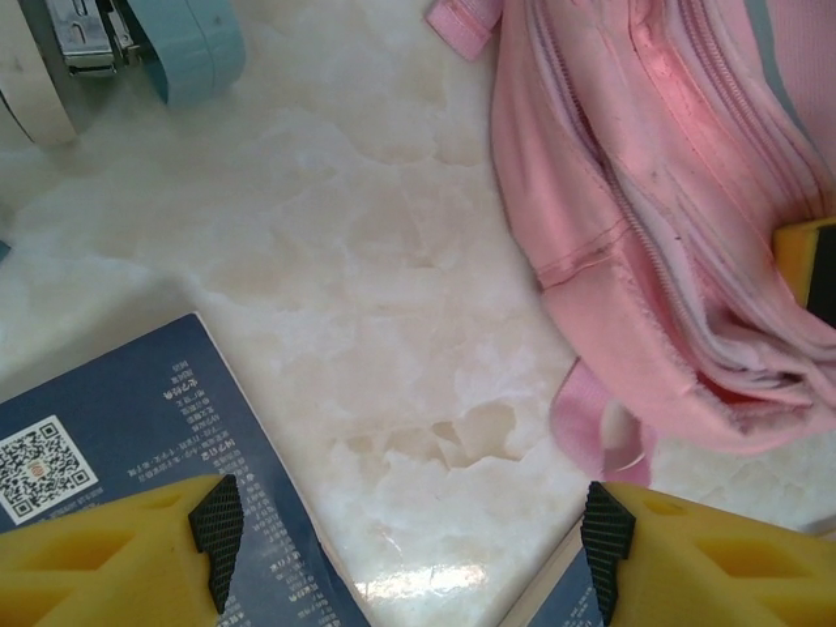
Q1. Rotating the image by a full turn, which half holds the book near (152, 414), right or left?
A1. Left

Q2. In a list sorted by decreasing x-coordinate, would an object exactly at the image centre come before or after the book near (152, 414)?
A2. Before

